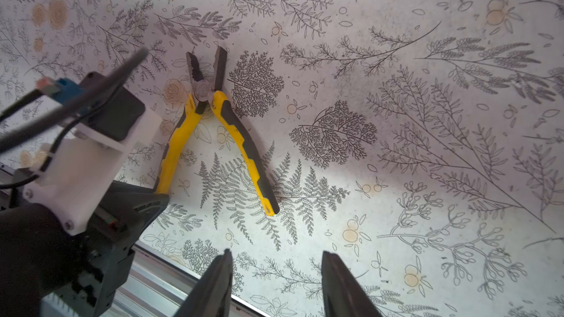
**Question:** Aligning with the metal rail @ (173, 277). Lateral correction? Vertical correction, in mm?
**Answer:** 120 mm to the left, 149 mm down

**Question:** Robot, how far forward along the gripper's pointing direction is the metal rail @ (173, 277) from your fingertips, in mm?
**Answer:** 96 mm

